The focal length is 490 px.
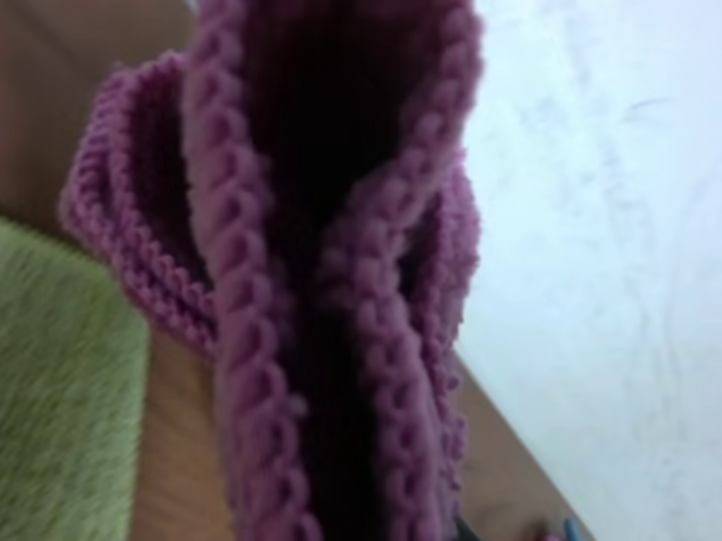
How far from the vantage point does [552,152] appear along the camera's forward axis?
0.286 metres

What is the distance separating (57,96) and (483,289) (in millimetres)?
306

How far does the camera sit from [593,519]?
77.2 centimetres

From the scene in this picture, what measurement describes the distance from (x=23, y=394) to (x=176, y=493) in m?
0.095

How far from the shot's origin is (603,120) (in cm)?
26.5

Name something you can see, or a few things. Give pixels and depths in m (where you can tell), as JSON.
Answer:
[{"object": "white wall", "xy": [682, 226], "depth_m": 0.307}, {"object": "purple cloth", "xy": [318, 271]}]

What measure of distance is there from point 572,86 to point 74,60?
0.758ft

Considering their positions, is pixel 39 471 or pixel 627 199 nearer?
pixel 39 471

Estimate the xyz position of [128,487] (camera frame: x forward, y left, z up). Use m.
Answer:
(0.159, 0.077, -0.072)

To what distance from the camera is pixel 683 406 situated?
0.463 metres

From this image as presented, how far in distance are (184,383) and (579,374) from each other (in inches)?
14.73

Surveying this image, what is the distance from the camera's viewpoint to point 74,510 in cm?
14.4

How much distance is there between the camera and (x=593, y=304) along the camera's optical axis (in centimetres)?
37.6

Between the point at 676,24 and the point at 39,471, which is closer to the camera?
the point at 39,471

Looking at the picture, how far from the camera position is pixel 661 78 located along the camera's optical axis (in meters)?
0.244

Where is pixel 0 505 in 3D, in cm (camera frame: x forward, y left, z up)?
(12.8, 9.7, -6.3)

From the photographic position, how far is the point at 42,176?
0.171 metres

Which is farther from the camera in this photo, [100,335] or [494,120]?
[494,120]
